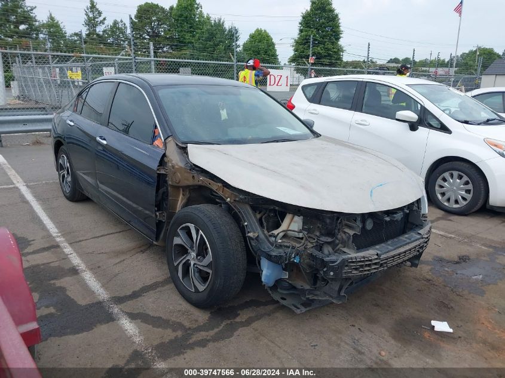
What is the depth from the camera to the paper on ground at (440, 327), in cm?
297.7
